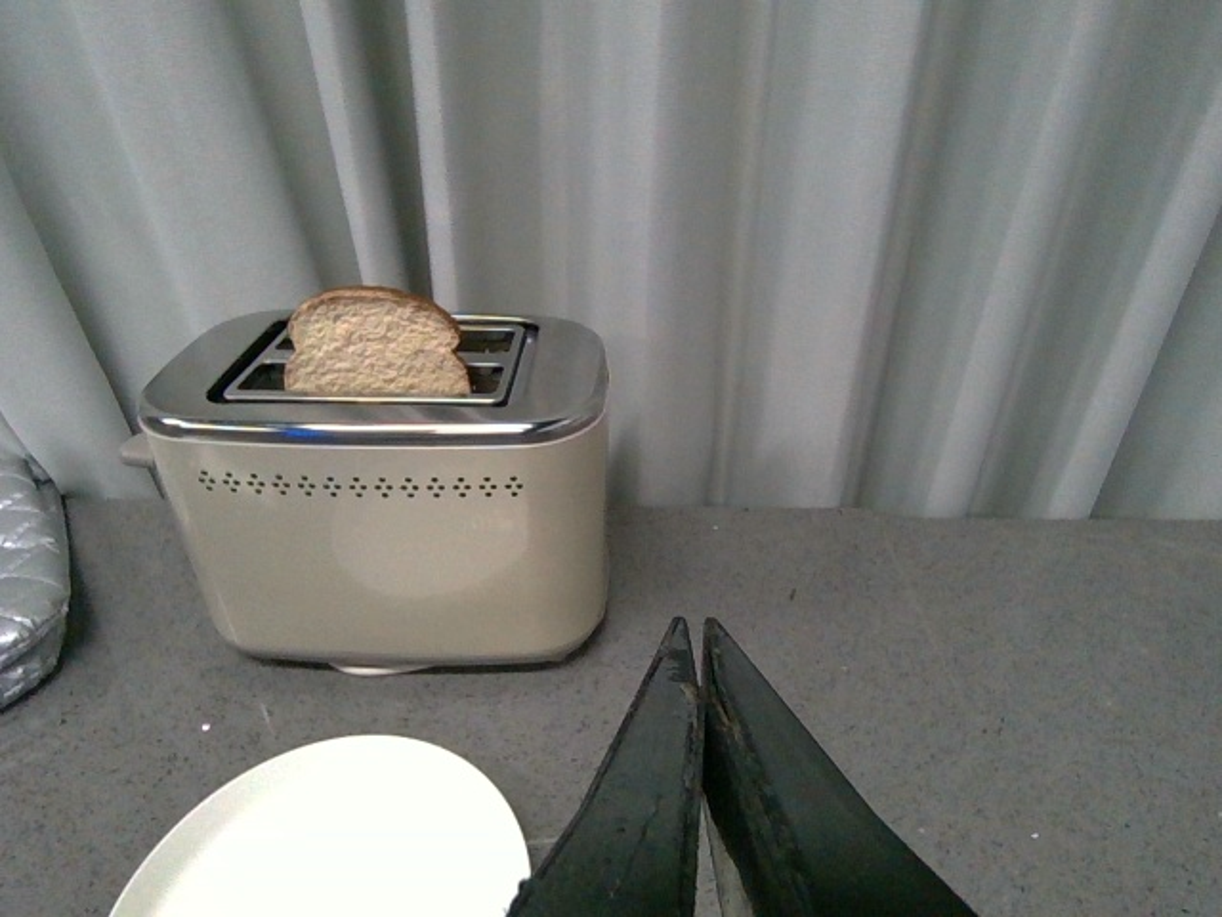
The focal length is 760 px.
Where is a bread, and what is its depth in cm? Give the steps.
Pixel: (363, 339)
Edge pixels: (293, 341), (457, 341)
Size in the image = 457 - 293 = 164 px
Actual size ~ 9.4 cm
Distance = focal length * actual size / size in the image = 760 * 9.4 / 164 = 43.6 cm
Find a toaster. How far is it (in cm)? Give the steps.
Pixel: (367, 533)
Edge pixels: (163, 492), (604, 492)
Size in the image = 604 - 163 = 441 px
Actual size ~ 24.1 cm
Distance = focal length * actual size / size in the image = 760 * 24.1 / 441 = 41.5 cm
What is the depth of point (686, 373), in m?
0.607
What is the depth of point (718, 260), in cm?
57.4
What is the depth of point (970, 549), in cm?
59.9
